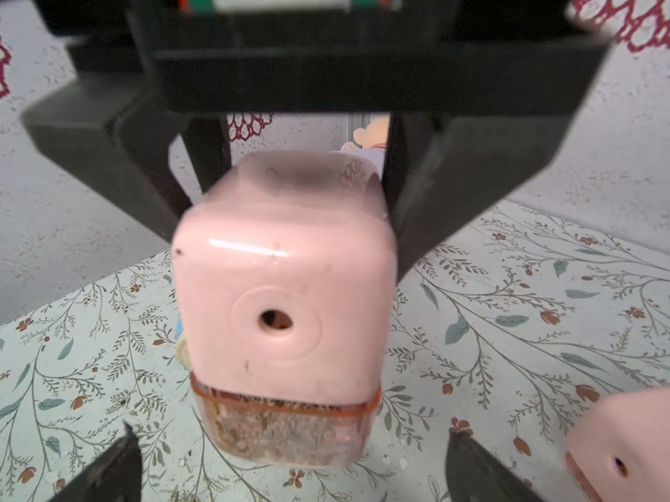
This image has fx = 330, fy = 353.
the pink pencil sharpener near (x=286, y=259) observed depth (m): 0.069
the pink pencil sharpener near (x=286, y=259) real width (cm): 4.9
